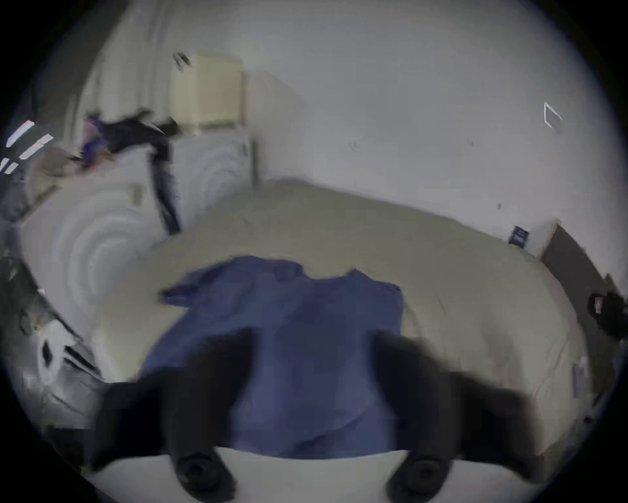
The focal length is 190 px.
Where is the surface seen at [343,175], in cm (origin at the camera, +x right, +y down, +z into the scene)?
(16.7, -44.0, 99.2)

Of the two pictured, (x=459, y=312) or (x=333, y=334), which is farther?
(x=459, y=312)

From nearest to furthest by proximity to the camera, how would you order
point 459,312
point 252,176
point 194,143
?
point 459,312, point 194,143, point 252,176

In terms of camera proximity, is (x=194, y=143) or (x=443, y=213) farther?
(x=443, y=213)

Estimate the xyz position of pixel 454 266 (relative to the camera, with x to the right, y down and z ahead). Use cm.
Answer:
(47.3, 4.6, 51.1)

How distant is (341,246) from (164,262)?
1.701ft

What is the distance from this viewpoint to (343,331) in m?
0.31

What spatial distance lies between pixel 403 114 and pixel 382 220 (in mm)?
587

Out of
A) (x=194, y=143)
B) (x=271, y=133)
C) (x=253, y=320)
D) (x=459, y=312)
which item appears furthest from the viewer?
(x=271, y=133)

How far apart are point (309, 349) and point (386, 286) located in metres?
0.23

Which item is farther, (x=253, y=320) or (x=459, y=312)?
(x=459, y=312)

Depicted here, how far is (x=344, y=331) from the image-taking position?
1.029 ft

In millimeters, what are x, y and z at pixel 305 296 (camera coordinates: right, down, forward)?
(-19, 90, 370)

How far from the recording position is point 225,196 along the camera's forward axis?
89.3cm

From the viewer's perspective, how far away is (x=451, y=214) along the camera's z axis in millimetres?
872

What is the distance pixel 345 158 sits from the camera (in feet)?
3.06

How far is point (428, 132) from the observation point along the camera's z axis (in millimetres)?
695

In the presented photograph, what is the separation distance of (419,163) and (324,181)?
1.810ft

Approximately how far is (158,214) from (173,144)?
0.919 feet

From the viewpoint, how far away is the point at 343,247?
53.2 cm

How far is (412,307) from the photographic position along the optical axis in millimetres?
375

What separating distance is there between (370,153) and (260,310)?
36.45 inches

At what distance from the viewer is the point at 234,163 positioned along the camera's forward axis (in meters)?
0.88
